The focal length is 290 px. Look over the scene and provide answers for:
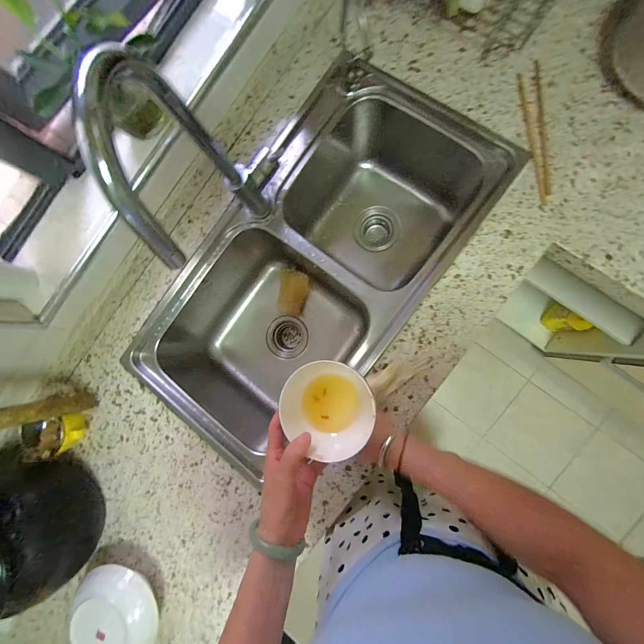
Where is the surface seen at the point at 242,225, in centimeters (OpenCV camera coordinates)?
(-15.3, -18.6, 56.4)

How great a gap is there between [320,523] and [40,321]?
23.39 inches

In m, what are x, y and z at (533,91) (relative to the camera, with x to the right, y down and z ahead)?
(0.355, -0.387, 0.492)

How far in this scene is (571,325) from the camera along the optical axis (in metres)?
0.922

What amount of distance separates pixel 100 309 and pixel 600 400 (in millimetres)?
1589

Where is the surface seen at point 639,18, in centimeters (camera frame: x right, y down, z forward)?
(48.2, -46.2, 44.6)

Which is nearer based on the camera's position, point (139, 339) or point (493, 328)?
point (139, 339)

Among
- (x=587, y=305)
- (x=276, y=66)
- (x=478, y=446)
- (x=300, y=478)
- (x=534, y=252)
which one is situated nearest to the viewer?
(x=300, y=478)

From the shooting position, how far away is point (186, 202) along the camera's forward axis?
0.567 metres

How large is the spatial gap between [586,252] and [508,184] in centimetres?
16.4

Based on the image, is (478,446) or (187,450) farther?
(478,446)

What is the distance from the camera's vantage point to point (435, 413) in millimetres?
1184

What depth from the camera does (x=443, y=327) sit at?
19.68 inches

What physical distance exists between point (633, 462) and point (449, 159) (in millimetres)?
1253

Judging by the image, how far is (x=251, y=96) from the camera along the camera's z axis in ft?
1.790

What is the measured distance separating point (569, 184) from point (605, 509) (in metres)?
1.233

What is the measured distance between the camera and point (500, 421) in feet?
3.821

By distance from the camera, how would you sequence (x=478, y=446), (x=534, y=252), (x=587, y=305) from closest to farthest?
1. (x=534, y=252)
2. (x=587, y=305)
3. (x=478, y=446)

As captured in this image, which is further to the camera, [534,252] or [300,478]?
[534,252]

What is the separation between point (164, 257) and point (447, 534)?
48.0 centimetres

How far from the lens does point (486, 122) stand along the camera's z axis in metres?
0.511

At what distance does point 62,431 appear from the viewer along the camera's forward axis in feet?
1.808

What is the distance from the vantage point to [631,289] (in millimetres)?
461
